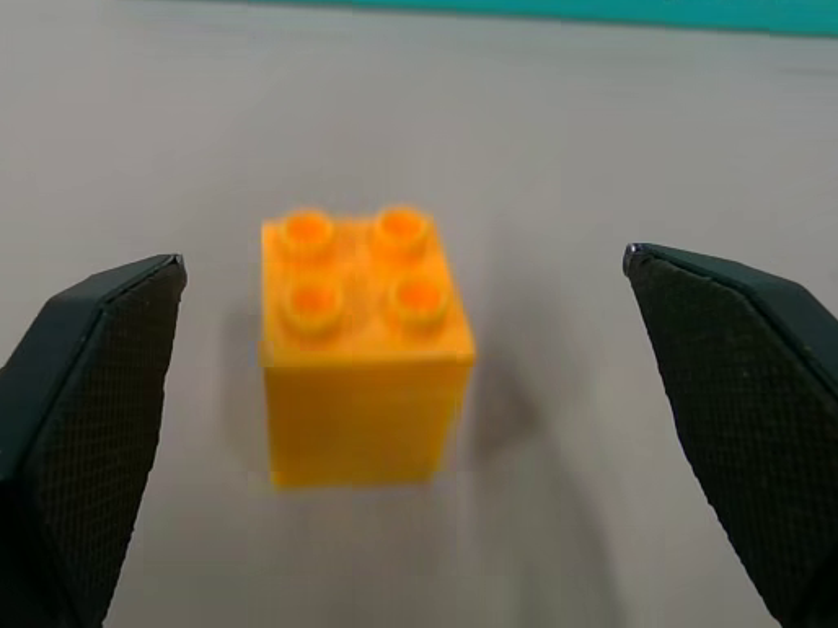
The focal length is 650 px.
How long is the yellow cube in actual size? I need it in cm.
4.6 centimeters

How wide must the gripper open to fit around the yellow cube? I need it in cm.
3.0 centimeters

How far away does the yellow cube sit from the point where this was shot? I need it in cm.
9.1 centimeters

